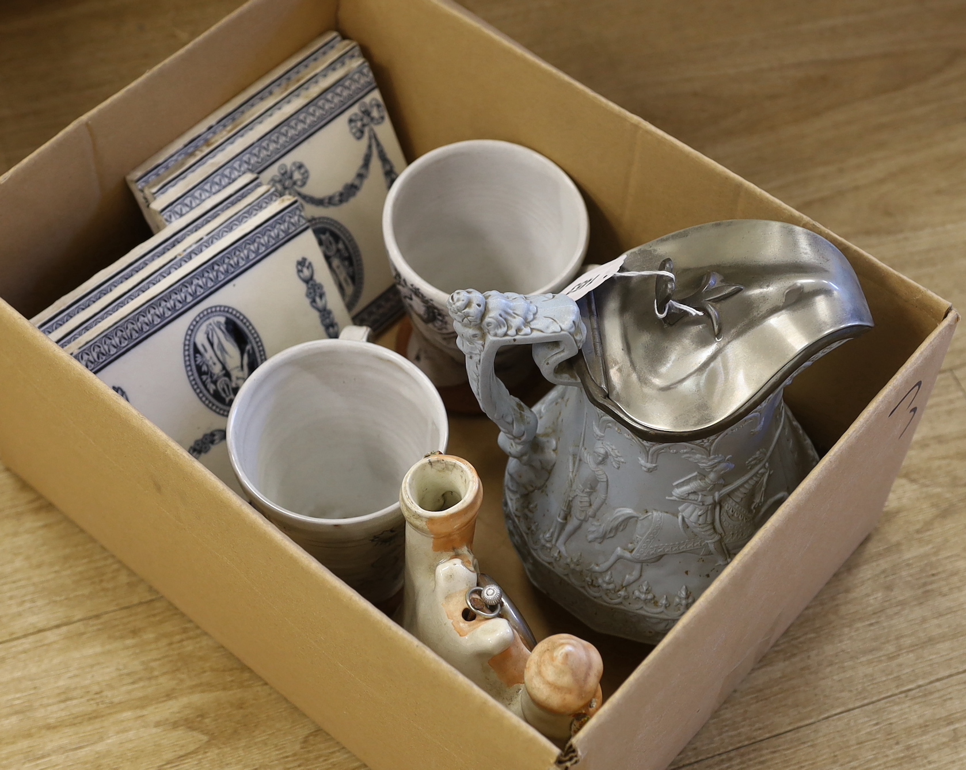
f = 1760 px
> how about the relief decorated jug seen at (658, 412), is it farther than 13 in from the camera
Yes
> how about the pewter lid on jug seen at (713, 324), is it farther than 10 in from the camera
Yes
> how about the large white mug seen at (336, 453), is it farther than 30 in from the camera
Yes
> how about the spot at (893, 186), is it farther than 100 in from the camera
No
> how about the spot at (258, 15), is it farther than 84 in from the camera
No
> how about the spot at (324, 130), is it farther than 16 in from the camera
Yes
